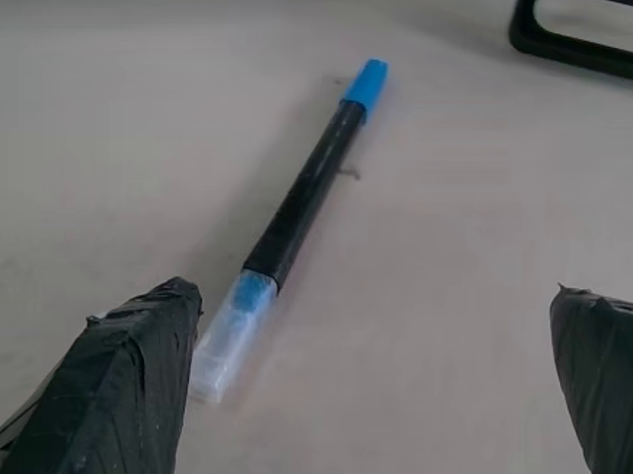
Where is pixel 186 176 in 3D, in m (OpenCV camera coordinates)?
(-0.038, -0.018, 0.171)

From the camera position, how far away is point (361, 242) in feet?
0.51

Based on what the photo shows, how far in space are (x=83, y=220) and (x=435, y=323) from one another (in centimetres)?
9.6

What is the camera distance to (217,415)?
0.12 meters

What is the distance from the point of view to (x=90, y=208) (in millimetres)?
159

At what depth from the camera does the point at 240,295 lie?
0.443 feet

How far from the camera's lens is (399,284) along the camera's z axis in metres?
0.15

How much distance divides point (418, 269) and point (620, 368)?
75 millimetres

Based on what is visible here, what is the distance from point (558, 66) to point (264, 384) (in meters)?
0.18

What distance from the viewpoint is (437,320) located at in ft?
0.45

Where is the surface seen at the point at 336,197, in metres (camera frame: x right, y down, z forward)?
(0.006, -0.011, 0.168)

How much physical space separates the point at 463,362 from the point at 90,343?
0.09 m

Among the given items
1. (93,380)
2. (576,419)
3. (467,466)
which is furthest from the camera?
(467,466)

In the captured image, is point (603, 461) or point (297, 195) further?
point (297, 195)

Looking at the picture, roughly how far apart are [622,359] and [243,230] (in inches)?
4.04

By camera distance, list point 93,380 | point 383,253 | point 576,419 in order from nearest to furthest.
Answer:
point 93,380, point 576,419, point 383,253

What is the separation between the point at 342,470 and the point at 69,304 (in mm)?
75

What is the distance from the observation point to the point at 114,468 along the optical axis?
0.204ft

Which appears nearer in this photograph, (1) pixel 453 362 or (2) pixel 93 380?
(2) pixel 93 380

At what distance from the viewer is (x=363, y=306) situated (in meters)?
0.14

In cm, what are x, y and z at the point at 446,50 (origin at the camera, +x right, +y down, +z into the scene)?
(5.1, -7.3, 22.9)

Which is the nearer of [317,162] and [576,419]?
[576,419]

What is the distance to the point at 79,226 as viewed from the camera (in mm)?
154
